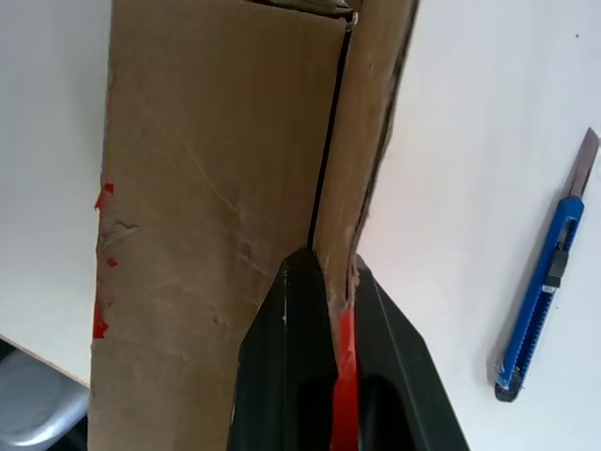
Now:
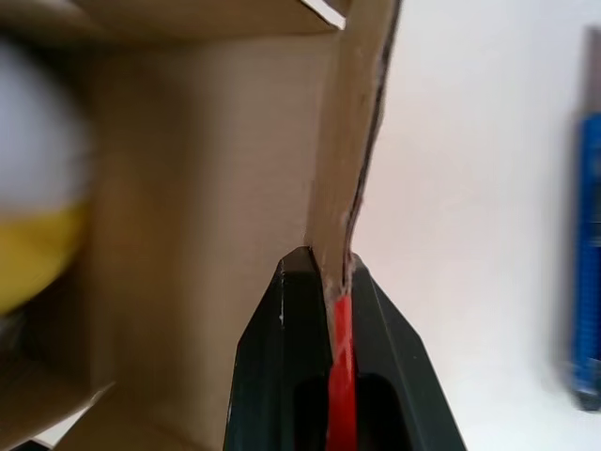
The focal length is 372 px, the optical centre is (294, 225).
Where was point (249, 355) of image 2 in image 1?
on the gripper
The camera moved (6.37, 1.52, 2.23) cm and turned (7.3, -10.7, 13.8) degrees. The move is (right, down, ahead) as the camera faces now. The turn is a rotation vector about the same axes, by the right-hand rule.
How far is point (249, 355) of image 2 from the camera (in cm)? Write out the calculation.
In image 1: it moves with the camera, so can't triangulate
Depth by eye ≈ 6.4 cm
